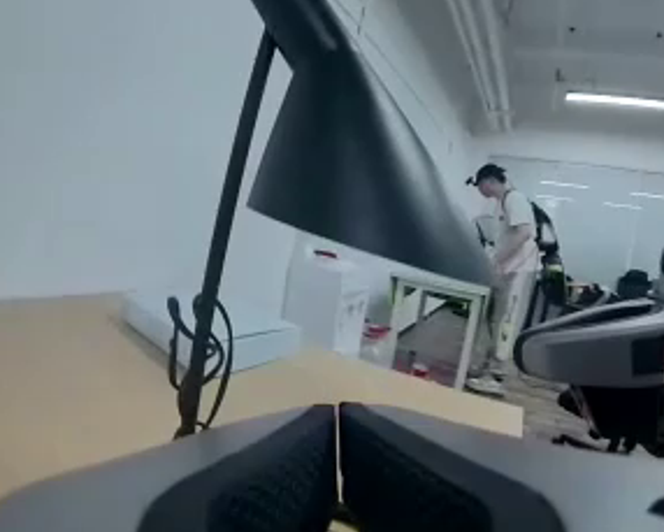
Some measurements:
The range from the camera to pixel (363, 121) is 16.2 cm.
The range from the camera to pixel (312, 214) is 15.6 cm.
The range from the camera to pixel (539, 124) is 418.9 cm.
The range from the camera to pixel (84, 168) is 74.1 cm.
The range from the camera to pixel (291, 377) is 60.8 cm.
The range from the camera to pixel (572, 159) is 400.2 cm.
